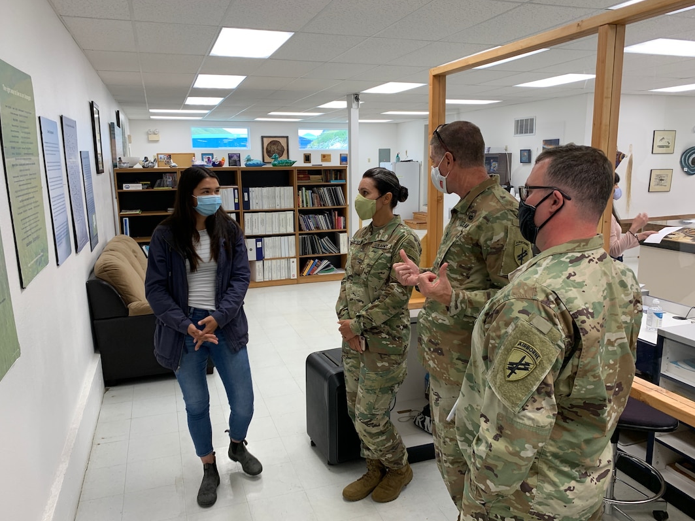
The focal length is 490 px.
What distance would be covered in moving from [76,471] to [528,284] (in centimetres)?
238

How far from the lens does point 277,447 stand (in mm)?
2849

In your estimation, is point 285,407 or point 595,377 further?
point 285,407

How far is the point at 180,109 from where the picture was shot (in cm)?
958

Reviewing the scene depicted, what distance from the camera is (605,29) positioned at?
1.88m

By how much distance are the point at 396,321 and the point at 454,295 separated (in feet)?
1.76

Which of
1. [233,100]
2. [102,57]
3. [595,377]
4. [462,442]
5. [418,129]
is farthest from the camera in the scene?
[418,129]

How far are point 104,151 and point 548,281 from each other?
551 centimetres

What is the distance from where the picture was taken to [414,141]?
13.2 m

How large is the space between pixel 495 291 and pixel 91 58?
15.3 feet

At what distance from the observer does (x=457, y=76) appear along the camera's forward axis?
317 centimetres

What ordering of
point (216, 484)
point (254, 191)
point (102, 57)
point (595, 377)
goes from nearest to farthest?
point (595, 377), point (216, 484), point (102, 57), point (254, 191)

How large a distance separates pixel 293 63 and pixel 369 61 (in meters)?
0.80

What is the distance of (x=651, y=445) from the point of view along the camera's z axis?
248 centimetres

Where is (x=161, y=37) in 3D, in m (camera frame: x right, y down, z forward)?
(-1.51, -1.81, 3.96)

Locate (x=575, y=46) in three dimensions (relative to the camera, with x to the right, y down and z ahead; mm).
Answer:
(1027, -963, 2207)

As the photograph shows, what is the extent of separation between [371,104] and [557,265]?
844 cm

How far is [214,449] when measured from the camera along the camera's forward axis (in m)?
2.82

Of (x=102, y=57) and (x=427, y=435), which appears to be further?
(x=102, y=57)

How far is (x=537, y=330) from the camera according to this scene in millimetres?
1054

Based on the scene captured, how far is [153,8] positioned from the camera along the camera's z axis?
322cm

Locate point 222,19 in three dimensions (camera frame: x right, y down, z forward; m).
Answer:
(-0.90, -1.74, 3.51)

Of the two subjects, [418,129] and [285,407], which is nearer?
[285,407]
